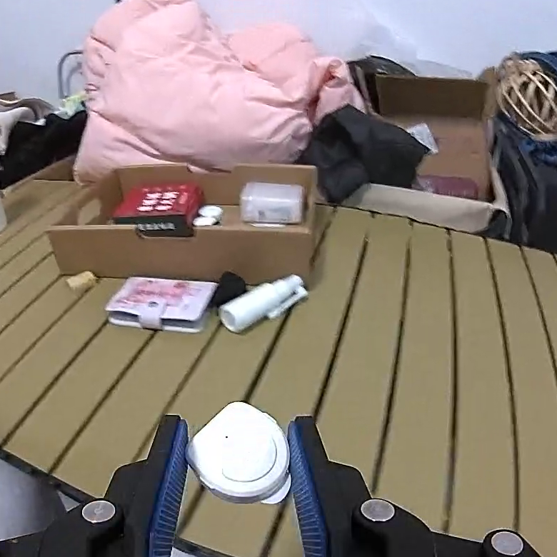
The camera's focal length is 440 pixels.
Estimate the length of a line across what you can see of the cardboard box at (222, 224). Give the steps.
True size ≈ 34.2 cm
Edge pixels: (56, 224), (315, 224)
Size in pixels = 315 − 56 = 259 px
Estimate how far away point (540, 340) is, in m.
0.39
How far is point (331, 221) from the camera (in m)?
0.61
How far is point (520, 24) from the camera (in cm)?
71.2
